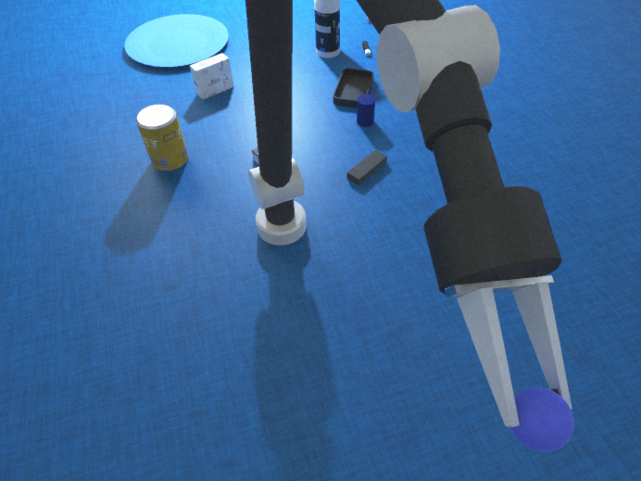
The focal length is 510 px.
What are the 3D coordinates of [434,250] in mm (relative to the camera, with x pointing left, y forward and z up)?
(-80, 353, -7)

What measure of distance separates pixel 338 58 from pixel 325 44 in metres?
0.047

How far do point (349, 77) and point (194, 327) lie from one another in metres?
0.730

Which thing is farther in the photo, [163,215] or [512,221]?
[163,215]

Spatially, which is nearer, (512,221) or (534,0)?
(512,221)

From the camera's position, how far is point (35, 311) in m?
0.824

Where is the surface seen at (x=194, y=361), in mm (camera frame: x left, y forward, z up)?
(186, 759, -180)

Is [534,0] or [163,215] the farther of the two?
[534,0]

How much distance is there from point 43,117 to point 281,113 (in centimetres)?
75.3

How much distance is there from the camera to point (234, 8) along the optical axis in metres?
1.467

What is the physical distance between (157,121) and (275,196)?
0.308 meters

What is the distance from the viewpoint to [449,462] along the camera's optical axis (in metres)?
0.654

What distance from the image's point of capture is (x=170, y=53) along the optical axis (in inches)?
51.62

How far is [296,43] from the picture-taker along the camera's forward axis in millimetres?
1339

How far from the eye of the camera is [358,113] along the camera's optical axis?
1.093 metres

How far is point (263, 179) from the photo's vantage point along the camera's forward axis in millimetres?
801

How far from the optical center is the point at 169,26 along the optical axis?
1392mm

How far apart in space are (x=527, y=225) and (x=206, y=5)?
141.8cm

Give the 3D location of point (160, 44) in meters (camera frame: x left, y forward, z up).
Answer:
(0.414, 1.341, 0.510)

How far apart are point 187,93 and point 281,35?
700 mm

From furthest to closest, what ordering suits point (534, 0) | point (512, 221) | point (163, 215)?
point (534, 0), point (163, 215), point (512, 221)

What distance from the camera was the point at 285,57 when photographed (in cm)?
59.9

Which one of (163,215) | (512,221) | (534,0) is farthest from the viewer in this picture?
(534,0)
